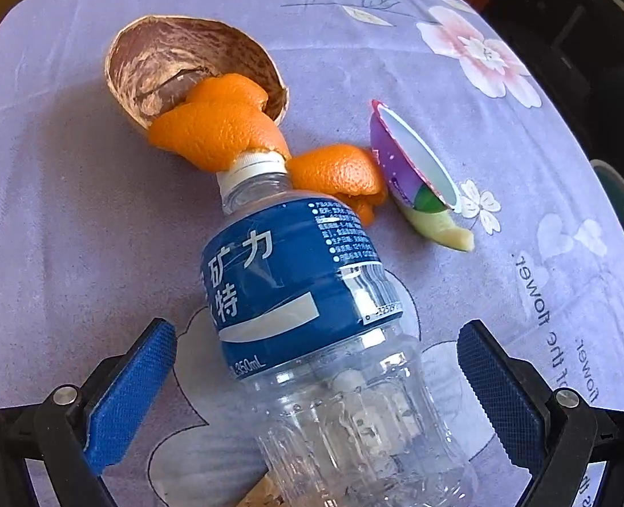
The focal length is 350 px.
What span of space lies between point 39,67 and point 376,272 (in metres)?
0.279

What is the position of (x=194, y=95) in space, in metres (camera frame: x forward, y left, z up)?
(0.166, 0.063, 0.083)

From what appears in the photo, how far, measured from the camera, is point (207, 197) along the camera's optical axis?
0.170 metres

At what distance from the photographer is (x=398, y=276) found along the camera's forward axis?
0.579 feet

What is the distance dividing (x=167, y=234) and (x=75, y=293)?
0.055 metres

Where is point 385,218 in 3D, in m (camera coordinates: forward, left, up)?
(0.188, -0.040, 0.019)

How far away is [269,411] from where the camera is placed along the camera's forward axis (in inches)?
3.86

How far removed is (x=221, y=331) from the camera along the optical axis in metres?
0.103

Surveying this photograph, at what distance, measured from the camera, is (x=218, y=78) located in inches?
6.59

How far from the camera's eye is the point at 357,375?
0.097 metres

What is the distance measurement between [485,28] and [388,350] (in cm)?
44.2

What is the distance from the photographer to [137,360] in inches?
3.43

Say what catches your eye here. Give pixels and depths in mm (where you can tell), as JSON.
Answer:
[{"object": "black oven", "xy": [609, 46]}, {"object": "pale fruit slice", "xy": [438, 228], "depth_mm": 178}, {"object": "purple-and-white cup", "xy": [410, 164], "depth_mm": 150}, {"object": "purple flowered tablecloth", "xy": [39, 222], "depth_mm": 142}, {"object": "brown shell bowl", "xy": [166, 68], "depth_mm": 174}, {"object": "clear plastic bottle", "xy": [318, 343]}]

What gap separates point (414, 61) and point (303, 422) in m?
0.284

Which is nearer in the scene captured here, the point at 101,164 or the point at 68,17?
the point at 101,164

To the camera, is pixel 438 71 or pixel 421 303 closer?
pixel 421 303

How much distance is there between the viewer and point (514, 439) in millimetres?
70

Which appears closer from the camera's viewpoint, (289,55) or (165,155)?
(165,155)
